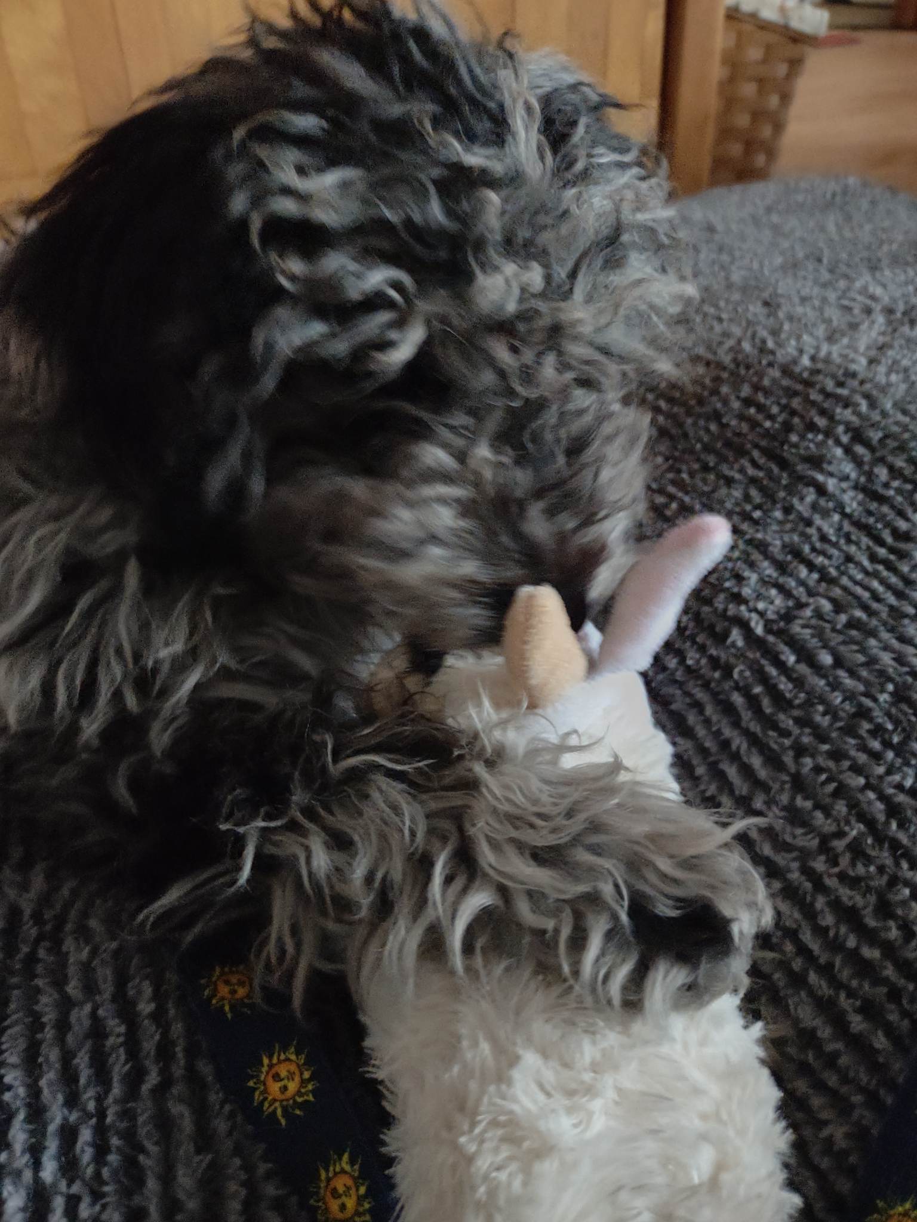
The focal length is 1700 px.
object width the toy's tan horn seen at <541, 647> (millimeters) ... 23
real length of the toy's tan horn seen at <541, 647> (millimeters) ... 37
